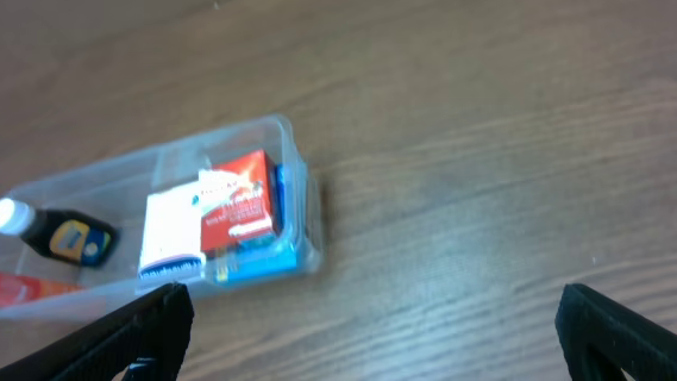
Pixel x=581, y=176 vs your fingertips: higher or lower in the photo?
Higher.
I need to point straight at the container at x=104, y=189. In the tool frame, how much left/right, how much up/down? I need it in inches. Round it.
Left by 11 inches, down by 5 inches.
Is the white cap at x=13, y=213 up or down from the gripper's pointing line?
Down.
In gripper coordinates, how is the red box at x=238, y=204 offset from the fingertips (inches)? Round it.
Left by 5 inches, down by 4 inches, forward by 9 inches.
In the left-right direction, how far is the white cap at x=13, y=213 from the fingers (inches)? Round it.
Left by 13 inches.
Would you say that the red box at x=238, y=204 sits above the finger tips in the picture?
Yes.
